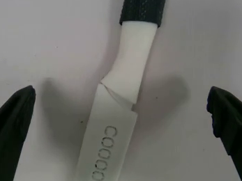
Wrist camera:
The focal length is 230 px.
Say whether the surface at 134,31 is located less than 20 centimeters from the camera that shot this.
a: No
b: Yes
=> b: Yes
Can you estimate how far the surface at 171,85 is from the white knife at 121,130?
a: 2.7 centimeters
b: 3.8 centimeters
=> b: 3.8 centimeters
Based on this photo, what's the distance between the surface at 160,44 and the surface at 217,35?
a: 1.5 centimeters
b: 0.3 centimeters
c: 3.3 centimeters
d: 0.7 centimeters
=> c: 3.3 centimeters
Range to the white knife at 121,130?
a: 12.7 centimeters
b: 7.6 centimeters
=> a: 12.7 centimeters
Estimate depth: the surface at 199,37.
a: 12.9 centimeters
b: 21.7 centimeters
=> a: 12.9 centimeters
